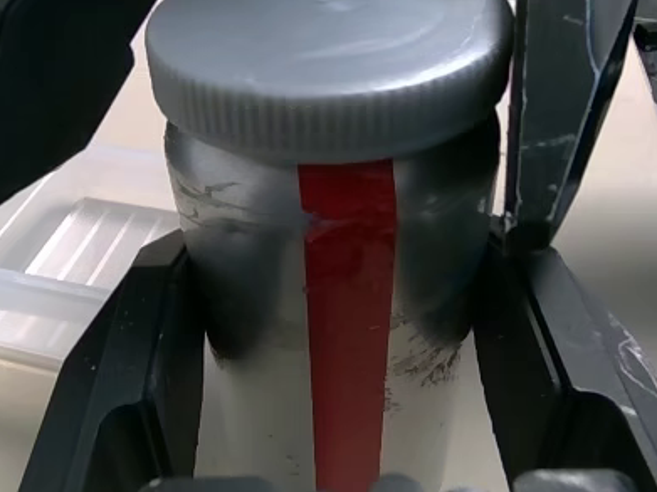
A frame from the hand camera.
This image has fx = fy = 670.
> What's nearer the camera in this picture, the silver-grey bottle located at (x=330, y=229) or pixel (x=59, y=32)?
That would be the silver-grey bottle located at (x=330, y=229).
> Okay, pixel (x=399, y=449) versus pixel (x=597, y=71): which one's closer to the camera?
The nearer one is pixel (x=597, y=71).
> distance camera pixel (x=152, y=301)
Looks like 96 millimetres.
